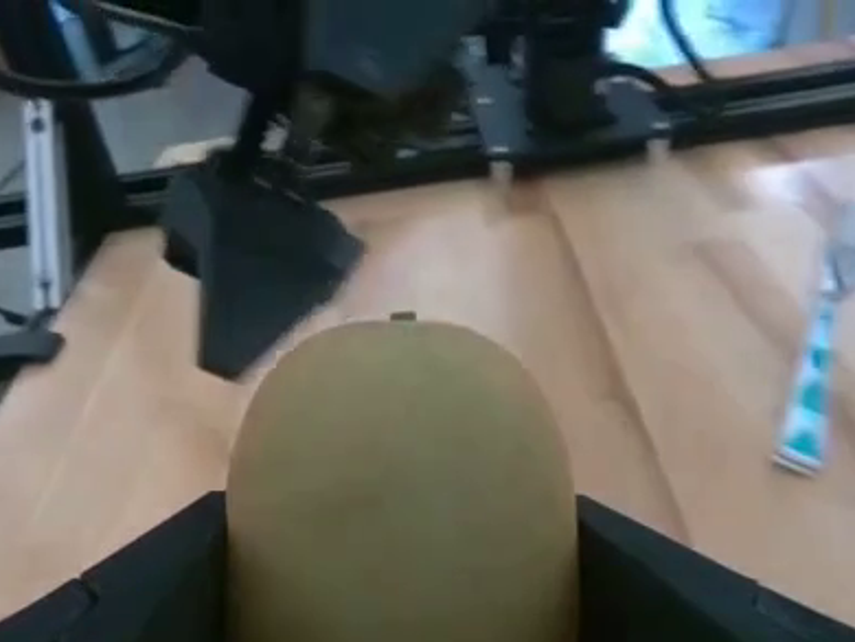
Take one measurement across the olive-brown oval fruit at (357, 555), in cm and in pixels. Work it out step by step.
Actual size ≈ 4.2 cm
Opposite edges: (231, 555), (575, 555)
Apparent size = 575 - 231 = 344 px
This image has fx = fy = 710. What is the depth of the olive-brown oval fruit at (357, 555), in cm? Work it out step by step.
Depth = focal length × actual size / apparent size = 710 × 4.2 / 344 = 8.7 cm
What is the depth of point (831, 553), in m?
0.241
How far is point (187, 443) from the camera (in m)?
0.349
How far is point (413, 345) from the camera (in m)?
0.087
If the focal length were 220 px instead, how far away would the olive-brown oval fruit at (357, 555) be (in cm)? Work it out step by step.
Depth = focal length × actual size / apparent size = 220 × 4.2 / 344 = 2.7 cm
